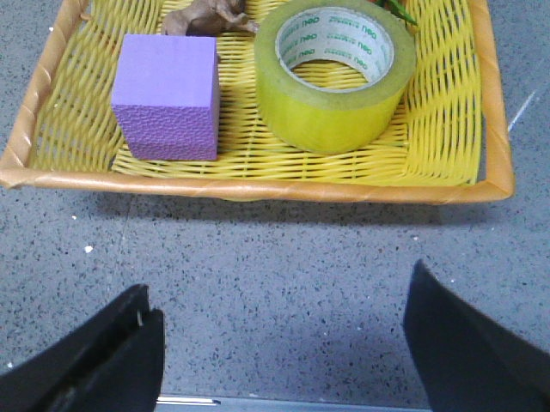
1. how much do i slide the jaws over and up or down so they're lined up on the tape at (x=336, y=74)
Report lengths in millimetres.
right by 48 / up by 42
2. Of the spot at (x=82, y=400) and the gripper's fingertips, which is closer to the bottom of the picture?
the spot at (x=82, y=400)
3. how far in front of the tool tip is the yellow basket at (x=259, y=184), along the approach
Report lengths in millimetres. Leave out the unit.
123
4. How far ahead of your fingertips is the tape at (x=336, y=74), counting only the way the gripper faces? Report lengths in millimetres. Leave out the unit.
266
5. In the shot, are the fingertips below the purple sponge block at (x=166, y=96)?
yes
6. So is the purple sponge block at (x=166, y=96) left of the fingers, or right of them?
left
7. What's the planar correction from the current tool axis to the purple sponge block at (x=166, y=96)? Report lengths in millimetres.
left by 68 / up by 37
